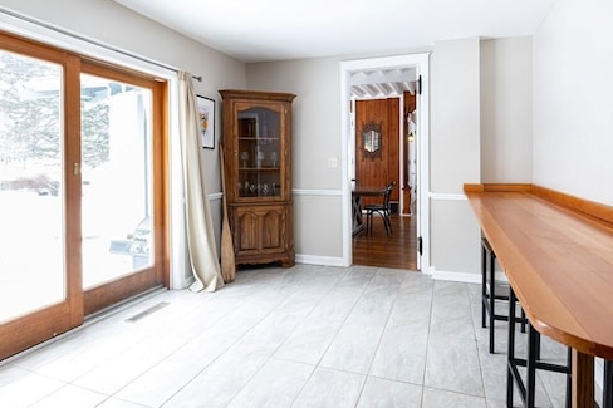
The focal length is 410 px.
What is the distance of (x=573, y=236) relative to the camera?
1.69m

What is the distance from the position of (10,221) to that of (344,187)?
11.0 ft

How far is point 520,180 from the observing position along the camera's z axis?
13.9ft

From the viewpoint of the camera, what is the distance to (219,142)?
450 cm

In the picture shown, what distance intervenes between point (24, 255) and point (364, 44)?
11.8 feet

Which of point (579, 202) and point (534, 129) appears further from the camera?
point (534, 129)

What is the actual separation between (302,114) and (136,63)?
2.14 m

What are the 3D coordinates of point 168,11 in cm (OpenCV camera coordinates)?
(-112, -156, 327)

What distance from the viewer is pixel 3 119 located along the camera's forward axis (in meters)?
2.34

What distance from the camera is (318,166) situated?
16.1 ft

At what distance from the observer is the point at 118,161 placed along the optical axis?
332 cm

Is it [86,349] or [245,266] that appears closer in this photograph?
[86,349]

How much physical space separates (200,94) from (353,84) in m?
3.78

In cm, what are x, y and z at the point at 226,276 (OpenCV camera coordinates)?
(-84, 76, 419)

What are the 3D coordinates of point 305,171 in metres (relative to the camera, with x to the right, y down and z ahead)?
(-0.02, -0.39, 4.95)

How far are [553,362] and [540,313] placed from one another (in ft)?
6.82

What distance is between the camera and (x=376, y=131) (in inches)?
390

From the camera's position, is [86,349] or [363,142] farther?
[363,142]

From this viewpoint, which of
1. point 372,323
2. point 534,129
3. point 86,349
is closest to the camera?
point 86,349

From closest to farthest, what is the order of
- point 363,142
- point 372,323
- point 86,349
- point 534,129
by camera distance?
1. point 86,349
2. point 372,323
3. point 534,129
4. point 363,142

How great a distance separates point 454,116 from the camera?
4.26 m

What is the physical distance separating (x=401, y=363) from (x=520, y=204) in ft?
4.58

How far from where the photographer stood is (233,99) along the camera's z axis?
4454 mm
